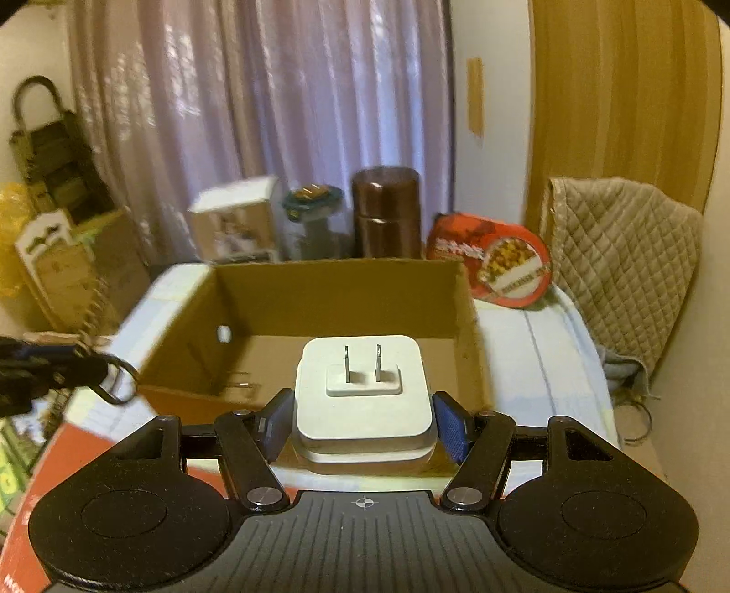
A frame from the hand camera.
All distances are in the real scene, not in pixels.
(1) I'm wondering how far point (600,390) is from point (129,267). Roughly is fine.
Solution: 142 centimetres
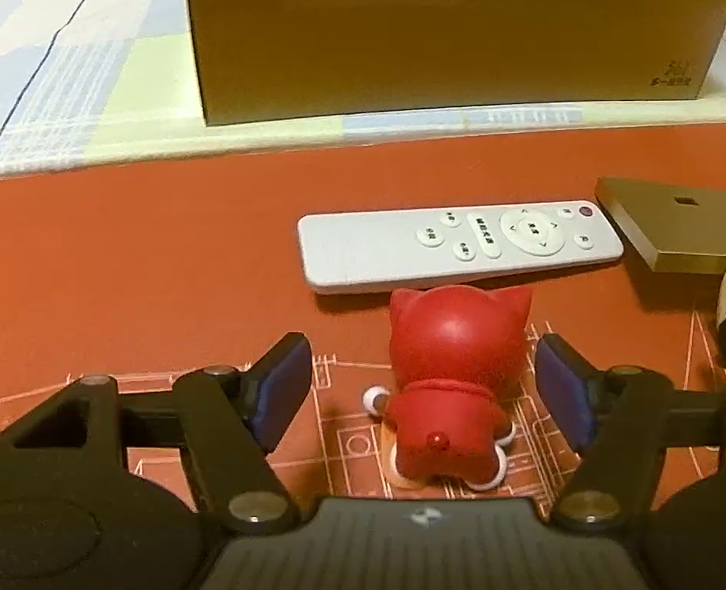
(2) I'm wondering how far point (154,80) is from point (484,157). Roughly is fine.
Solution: 21 centimetres
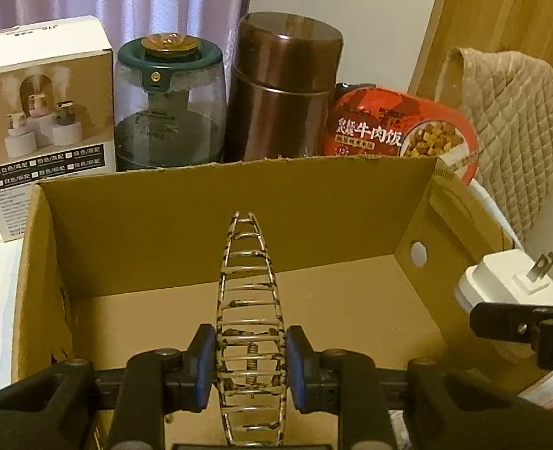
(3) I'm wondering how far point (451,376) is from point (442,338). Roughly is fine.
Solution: 30 centimetres
